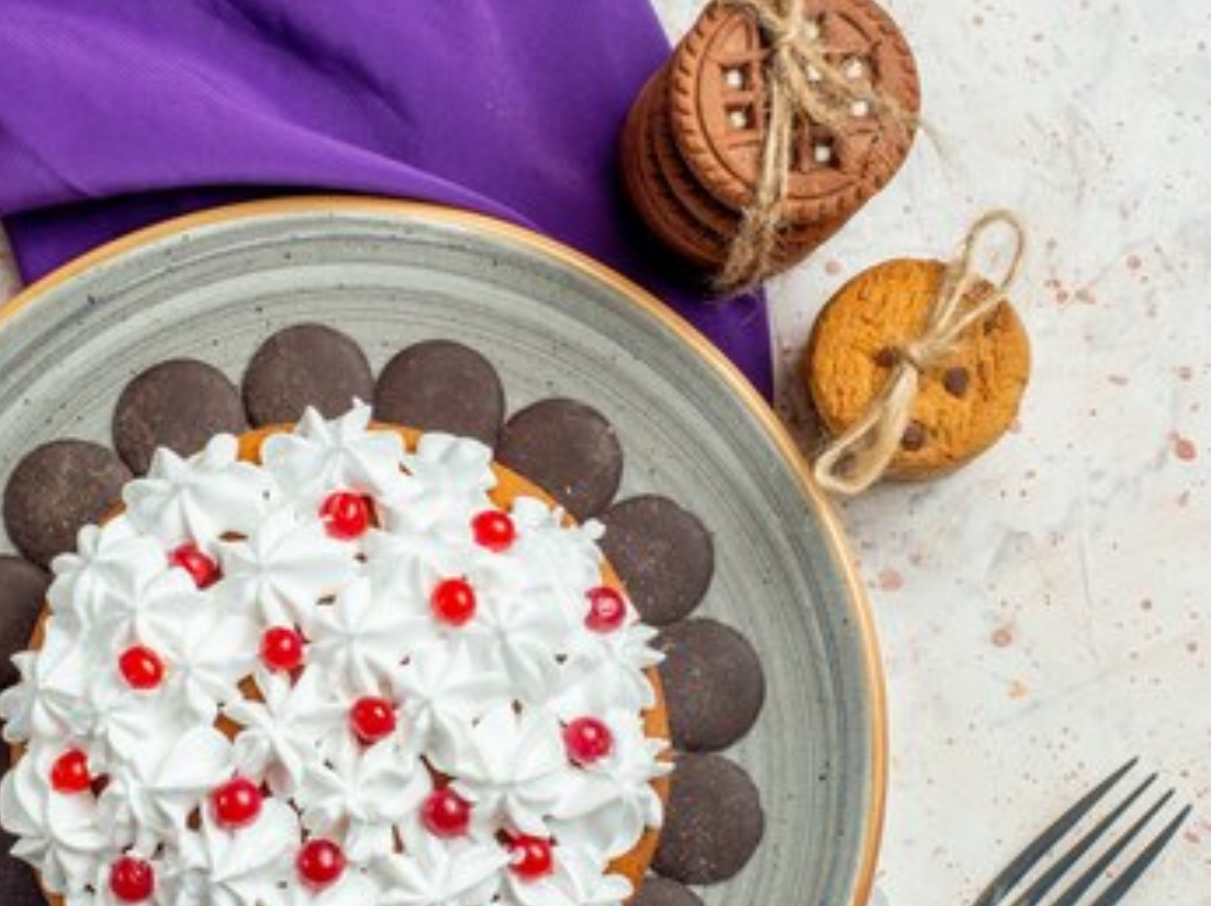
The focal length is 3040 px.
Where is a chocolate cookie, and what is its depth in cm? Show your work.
Location: (743, 106)
Edges: (670, 106), (918, 103)
Size in pixels = sqrt((918 - 670)^2 + (106 - 103)^2) = 248 px
Physical size: about 4.7 cm
Depth = focal length * physical size / size in pixels = 3040 * 4.7 / 248 = 57.6 cm
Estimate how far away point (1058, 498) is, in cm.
64.9
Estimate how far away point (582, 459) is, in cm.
60.6
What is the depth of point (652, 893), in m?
0.606
